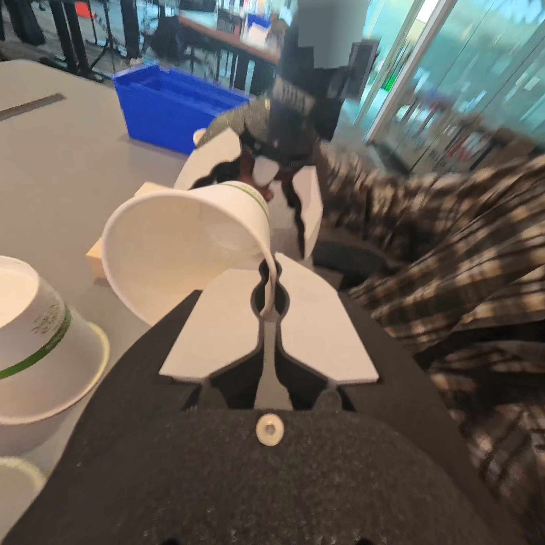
<question>Depth estimate for the white cup at (188,244), please. In inches, please.</question>
<answer>6 inches or so.</answer>
<question>Depth estimate for the bench at (59,165), please. In inches, please.</question>
<answer>15 inches or so.</answer>
<question>Depth estimate for the point at (409,113), please. In inches, please.</question>
<answer>127 inches or so.</answer>
<question>Depth estimate for the point at (335,412), please. In inches, please.</question>
<answer>2 inches or so.</answer>
<question>Depth estimate for the point at (477,226), please. In inches, please.</question>
<answer>12 inches or so.</answer>
<question>Depth estimate for the point at (488,120), please. In inches, please.</question>
<answer>85 inches or so.</answer>
